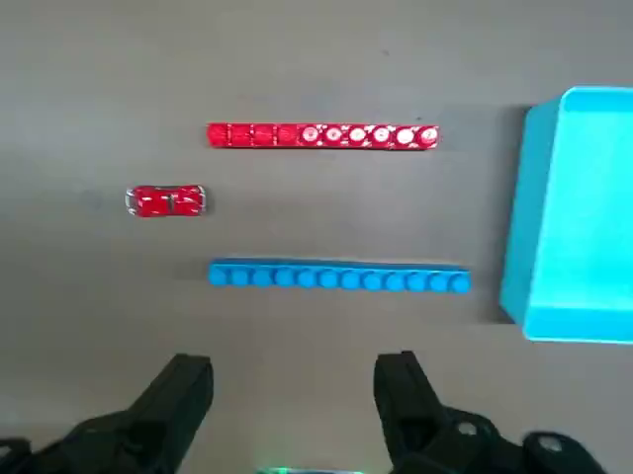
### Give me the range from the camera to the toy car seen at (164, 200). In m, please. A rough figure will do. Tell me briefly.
Approximately 0.54 m.

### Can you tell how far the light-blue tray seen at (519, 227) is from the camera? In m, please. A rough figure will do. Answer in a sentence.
The depth is 0.54 m.

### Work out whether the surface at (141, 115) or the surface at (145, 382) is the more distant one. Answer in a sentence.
The surface at (145, 382) is further.

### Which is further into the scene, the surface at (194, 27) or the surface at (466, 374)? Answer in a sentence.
The surface at (466, 374) is farther.

